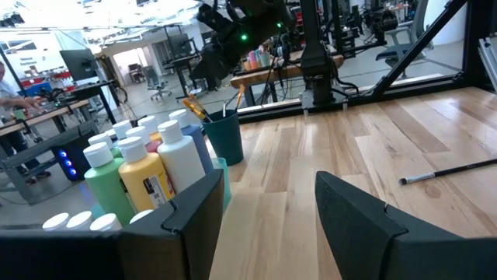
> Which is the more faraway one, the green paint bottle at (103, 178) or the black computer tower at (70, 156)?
It would be the black computer tower.
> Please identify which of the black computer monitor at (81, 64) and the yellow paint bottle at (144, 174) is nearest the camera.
The yellow paint bottle is the nearer one.
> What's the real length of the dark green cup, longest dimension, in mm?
113 millimetres or so.
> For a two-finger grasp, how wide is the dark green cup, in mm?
Best guess: 57 millimetres.
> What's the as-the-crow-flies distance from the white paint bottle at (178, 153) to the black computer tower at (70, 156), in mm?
~3314 millimetres
